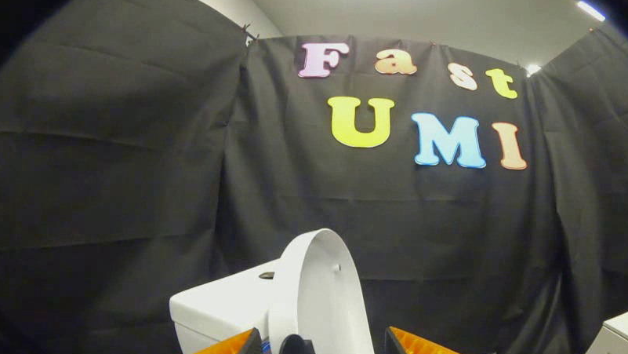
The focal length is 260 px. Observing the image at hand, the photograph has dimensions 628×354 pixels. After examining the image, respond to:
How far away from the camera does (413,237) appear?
1.020 metres

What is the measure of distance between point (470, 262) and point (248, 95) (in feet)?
4.797

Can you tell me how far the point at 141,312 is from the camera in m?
0.627

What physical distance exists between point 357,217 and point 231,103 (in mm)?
950

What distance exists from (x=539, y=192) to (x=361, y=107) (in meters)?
1.079

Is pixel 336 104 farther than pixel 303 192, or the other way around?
pixel 336 104

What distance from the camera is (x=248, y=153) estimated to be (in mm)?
1208

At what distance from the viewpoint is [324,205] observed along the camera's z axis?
3.678 feet

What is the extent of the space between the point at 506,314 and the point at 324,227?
42.37 inches

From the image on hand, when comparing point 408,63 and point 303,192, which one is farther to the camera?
point 408,63

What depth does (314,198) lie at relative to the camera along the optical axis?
3.727 feet

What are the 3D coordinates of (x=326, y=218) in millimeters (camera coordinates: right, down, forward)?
(54, 206, 1102)

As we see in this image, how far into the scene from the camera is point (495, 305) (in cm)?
85.6

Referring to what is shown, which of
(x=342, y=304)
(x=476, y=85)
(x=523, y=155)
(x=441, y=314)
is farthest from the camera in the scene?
(x=476, y=85)

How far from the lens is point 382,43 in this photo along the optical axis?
4.802 ft

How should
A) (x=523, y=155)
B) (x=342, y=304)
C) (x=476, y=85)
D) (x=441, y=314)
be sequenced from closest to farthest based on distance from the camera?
1. (x=342, y=304)
2. (x=441, y=314)
3. (x=523, y=155)
4. (x=476, y=85)

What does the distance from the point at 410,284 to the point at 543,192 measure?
913 millimetres

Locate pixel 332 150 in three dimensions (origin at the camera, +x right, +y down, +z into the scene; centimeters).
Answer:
(8.3, -14.6, 120.7)

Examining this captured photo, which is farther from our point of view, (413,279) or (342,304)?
(413,279)

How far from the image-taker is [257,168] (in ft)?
3.914

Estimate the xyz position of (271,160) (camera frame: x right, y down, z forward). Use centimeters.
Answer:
(-19.5, -9.2, 118.4)

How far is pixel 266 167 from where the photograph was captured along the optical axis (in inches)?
46.41

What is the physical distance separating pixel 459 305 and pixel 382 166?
2.734ft
